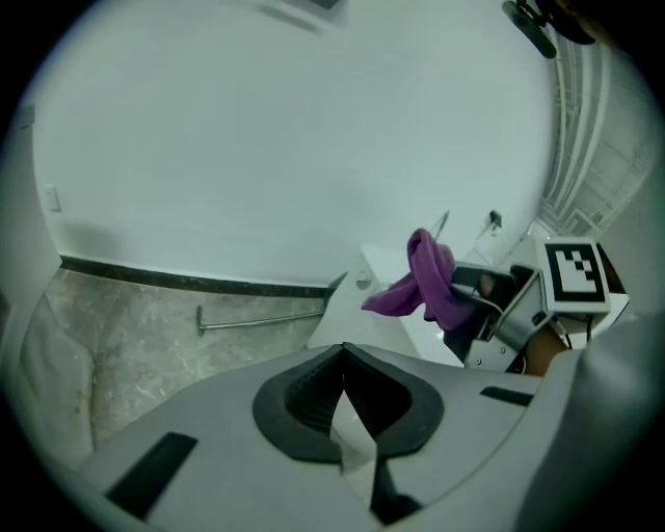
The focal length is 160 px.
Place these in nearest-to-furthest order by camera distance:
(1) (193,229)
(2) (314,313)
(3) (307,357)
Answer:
(3) (307,357)
(1) (193,229)
(2) (314,313)

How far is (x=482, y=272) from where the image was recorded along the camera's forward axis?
126 mm

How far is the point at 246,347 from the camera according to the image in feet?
1.72

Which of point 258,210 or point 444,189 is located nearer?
point 258,210

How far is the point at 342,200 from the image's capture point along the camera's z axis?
21.50 inches

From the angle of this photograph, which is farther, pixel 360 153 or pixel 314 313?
pixel 314 313

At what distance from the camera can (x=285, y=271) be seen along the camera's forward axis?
27.10 inches

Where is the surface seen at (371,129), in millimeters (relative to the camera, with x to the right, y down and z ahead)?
(99, -422, 391)

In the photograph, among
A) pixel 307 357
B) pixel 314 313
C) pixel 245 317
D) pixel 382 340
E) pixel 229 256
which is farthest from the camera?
pixel 314 313

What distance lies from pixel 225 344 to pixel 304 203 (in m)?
0.60

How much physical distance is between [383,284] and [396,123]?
0.51 meters

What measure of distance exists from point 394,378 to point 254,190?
0.53m

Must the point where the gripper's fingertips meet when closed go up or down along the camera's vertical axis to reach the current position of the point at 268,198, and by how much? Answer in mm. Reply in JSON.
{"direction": "up", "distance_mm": 265}

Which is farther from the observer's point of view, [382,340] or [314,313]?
[314,313]

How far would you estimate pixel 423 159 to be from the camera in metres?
0.52

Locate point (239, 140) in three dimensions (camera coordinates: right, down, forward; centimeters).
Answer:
(-25.7, -32.4, 30.3)

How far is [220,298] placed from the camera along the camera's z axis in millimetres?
601

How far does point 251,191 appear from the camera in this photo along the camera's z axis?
0.41 metres

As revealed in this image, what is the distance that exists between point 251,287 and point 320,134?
0.65 m

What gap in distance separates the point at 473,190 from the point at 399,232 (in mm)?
591

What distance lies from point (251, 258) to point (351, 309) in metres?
0.43

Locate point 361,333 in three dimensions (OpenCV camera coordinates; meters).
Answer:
(0.056, 0.171, 0.384)

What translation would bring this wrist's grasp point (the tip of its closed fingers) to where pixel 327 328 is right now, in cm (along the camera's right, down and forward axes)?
(-4.7, 16.2, 41.0)

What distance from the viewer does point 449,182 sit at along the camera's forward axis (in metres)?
0.64

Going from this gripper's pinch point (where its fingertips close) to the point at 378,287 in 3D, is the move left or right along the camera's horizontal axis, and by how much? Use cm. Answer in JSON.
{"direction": "right", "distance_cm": 7.9}

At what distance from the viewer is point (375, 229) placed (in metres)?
0.71

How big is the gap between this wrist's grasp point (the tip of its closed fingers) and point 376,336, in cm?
26.5
